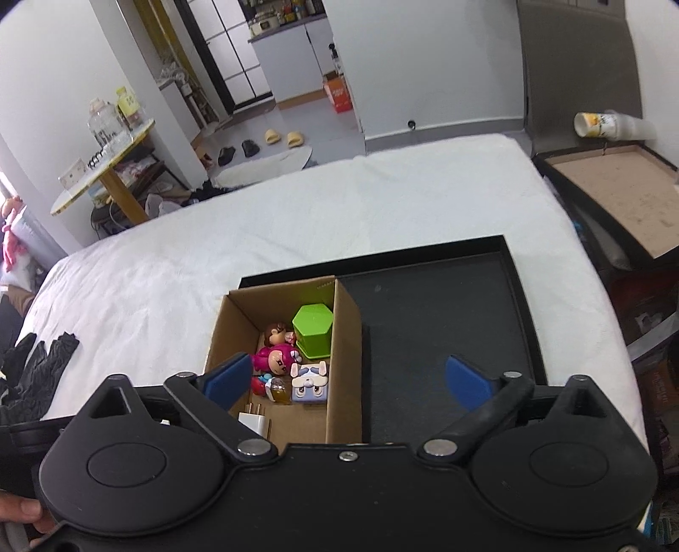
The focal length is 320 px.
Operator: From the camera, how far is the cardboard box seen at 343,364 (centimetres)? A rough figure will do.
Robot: roughly 30 centimetres
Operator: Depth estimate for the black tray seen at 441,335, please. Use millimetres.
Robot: roughly 363 millimetres
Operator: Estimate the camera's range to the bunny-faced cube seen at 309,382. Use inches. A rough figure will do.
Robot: roughly 13 inches
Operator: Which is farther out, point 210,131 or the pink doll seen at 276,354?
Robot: point 210,131
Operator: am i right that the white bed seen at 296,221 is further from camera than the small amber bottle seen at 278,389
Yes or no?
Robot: yes
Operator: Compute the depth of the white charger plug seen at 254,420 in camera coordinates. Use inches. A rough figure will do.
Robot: roughly 13 inches
